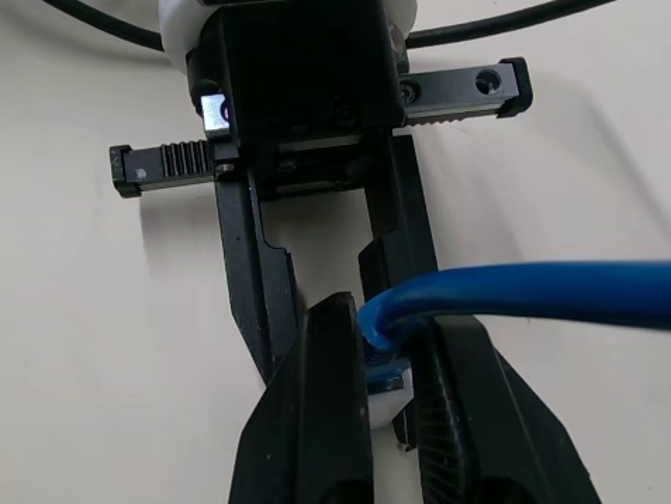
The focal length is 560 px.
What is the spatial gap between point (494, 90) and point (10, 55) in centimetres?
15.5

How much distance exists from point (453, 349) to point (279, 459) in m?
0.026

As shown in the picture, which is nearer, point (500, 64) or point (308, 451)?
point (308, 451)

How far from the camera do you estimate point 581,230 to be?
0.179 metres

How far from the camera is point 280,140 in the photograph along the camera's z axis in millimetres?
109

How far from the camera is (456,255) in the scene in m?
0.170

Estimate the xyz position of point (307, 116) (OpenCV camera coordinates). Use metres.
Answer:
(-0.006, -0.027, 0.110)

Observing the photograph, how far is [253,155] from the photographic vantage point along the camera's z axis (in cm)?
11.5

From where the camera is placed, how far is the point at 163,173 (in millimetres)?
136

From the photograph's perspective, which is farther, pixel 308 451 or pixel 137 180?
pixel 137 180

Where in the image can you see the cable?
(585, 292)

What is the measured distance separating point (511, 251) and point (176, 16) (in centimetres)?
11.6

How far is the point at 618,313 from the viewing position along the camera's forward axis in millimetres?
50

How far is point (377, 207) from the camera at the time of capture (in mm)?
133

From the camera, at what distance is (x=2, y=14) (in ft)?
0.608

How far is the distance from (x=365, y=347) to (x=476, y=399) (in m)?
0.022

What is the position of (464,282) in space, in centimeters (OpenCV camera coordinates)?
(1.5, 0.3, 6.3)

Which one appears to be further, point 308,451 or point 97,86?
point 97,86
